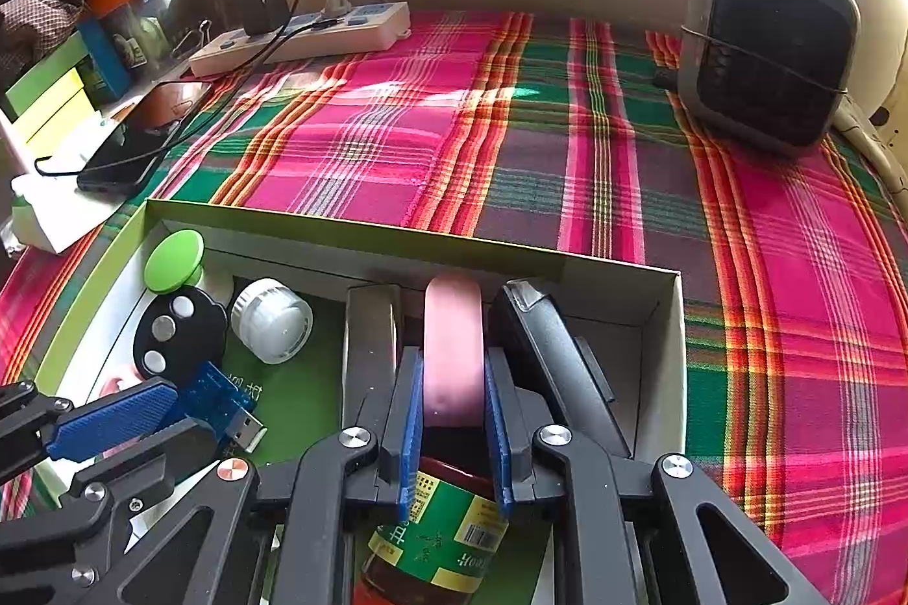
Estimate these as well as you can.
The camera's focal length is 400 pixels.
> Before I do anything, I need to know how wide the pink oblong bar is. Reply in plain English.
The pink oblong bar is roughly 0.018 m across.
